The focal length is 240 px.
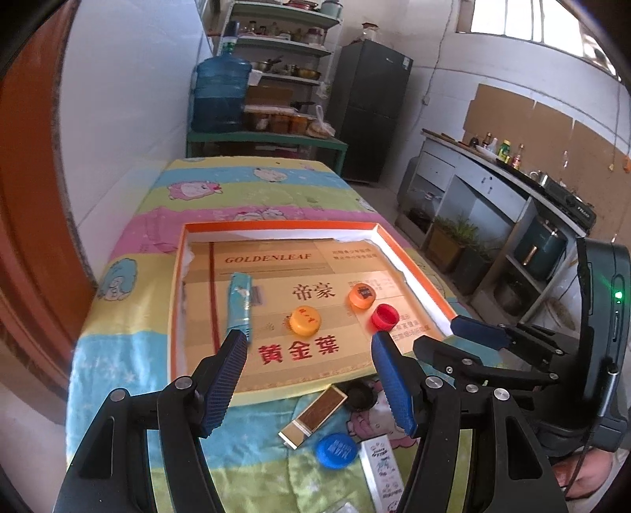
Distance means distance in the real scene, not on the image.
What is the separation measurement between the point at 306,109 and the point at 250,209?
2.08 metres

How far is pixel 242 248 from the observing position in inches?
12.43

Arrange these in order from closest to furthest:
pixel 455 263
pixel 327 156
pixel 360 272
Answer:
1. pixel 360 272
2. pixel 455 263
3. pixel 327 156

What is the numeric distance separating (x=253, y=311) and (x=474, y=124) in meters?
2.09

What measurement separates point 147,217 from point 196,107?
0.88m

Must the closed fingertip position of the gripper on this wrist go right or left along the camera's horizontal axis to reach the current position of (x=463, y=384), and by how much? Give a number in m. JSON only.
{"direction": "right", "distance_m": 0.084}

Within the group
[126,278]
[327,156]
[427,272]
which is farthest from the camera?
[327,156]

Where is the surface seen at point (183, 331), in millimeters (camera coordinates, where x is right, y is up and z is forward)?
(-118, -56, 199)

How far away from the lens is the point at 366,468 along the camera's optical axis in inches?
5.37

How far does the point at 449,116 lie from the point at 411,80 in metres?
0.66

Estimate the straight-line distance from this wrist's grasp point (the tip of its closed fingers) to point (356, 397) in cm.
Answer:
9.5

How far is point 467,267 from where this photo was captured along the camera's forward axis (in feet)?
3.82

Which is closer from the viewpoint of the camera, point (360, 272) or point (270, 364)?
point (270, 364)

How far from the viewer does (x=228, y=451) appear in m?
0.13

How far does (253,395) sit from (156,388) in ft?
0.29

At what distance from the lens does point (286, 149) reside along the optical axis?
5.833ft

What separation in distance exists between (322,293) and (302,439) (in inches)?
6.39

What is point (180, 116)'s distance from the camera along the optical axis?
2.168ft

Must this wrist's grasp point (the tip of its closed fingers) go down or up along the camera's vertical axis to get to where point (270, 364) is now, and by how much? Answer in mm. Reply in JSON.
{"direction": "down", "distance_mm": 47}

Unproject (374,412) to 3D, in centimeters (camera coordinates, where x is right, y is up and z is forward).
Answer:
(5.5, -12.3, 18.2)

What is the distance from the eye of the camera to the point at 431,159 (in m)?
1.31

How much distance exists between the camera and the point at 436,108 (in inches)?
64.69

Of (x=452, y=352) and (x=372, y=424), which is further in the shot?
(x=372, y=424)

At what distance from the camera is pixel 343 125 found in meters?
1.88

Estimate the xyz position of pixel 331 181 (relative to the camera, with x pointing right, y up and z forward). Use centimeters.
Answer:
(5.5, 23.6, 61.6)

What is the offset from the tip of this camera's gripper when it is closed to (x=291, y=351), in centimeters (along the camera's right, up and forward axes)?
(-1.8, -3.9, 8.4)

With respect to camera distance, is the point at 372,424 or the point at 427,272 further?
the point at 427,272
